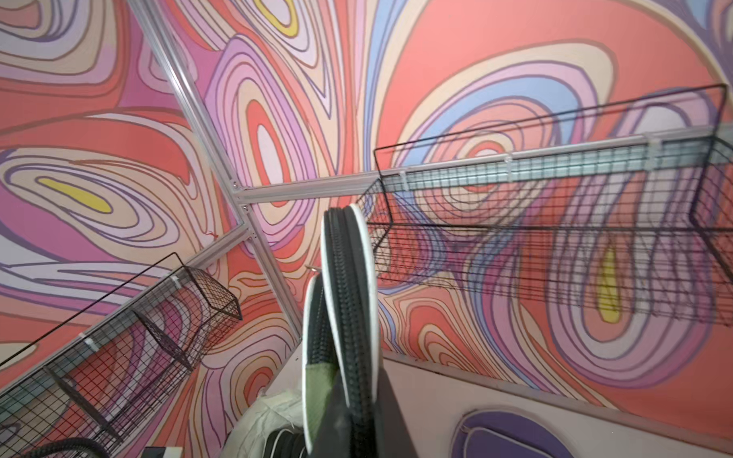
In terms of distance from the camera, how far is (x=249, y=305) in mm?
739

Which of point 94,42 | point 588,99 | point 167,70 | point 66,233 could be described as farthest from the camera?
point 167,70

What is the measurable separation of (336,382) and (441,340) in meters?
0.614

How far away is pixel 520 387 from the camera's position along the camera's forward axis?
57.7cm

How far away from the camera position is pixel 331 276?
8.9 cm

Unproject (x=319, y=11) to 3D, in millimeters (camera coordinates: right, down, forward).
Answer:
(-74, -321, 428)

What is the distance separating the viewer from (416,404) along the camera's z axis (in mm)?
593

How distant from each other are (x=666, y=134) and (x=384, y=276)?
0.475 metres

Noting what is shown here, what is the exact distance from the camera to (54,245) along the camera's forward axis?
0.427 meters

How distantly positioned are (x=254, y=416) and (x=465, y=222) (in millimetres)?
466

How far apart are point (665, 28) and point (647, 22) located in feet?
0.053

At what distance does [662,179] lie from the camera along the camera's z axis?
1.120 feet

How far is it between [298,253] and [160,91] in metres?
0.453

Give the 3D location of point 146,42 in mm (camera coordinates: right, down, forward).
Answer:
(-455, -360, 547)

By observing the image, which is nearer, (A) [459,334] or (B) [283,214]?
(A) [459,334]

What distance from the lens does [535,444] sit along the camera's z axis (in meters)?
0.460

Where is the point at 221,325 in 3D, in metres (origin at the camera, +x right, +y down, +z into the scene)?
(-0.367, 0.226, 0.670)

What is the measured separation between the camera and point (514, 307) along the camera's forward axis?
51.1 centimetres

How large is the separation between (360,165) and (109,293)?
49.7 centimetres

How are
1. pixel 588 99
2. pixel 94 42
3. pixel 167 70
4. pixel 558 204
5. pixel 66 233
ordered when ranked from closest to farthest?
pixel 588 99, pixel 558 204, pixel 66 233, pixel 94 42, pixel 167 70

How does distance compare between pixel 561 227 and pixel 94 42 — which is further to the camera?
pixel 94 42

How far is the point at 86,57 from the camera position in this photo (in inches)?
18.02

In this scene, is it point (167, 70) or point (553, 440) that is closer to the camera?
point (553, 440)
